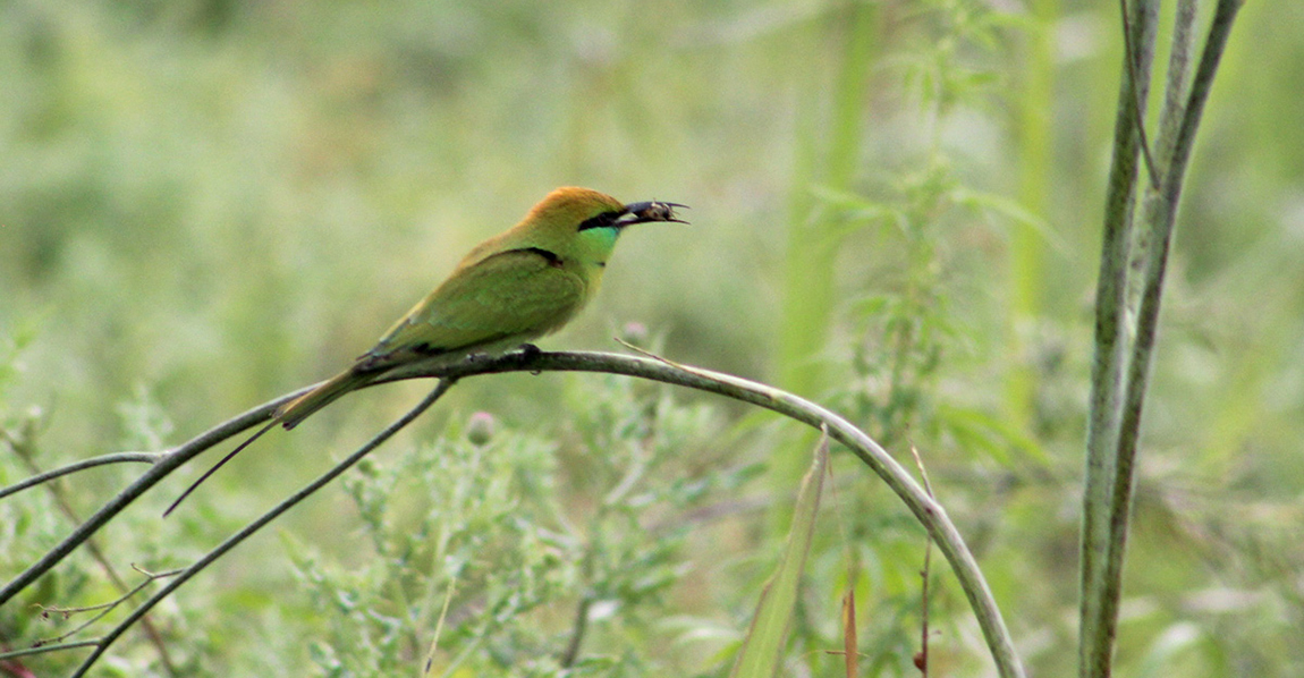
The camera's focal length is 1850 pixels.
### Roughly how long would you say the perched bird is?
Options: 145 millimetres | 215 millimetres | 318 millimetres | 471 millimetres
215 millimetres

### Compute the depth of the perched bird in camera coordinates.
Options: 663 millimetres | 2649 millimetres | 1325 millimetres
663 millimetres

